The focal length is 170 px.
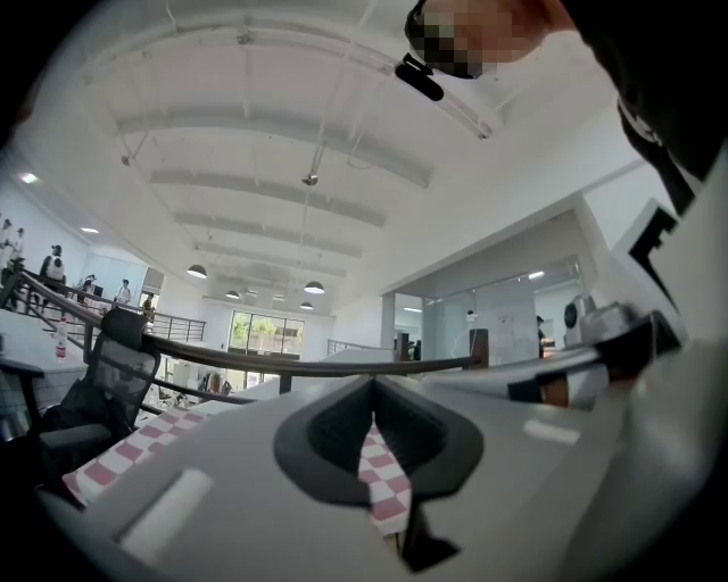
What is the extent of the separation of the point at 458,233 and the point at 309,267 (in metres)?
4.37

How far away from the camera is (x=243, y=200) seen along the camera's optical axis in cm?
294.9

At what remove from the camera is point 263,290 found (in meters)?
5.43

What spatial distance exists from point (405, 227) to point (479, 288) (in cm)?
223.2

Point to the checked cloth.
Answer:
[383,483]

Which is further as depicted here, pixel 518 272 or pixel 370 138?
pixel 518 272

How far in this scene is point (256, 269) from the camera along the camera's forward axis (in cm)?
517.6

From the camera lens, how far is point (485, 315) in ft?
10.83

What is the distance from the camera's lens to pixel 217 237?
12.373 feet

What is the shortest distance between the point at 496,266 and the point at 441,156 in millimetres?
2155

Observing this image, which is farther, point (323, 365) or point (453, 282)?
point (453, 282)

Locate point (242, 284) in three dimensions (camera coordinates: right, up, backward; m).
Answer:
(-4.348, 0.244, -5.254)

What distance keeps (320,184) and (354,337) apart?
12.800 feet

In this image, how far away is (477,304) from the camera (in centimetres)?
352.6

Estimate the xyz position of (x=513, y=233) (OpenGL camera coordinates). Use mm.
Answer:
(1425, 568, -1331)

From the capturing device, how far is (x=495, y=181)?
1.38 metres

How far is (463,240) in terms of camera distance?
69.20 inches

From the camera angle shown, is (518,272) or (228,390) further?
(228,390)
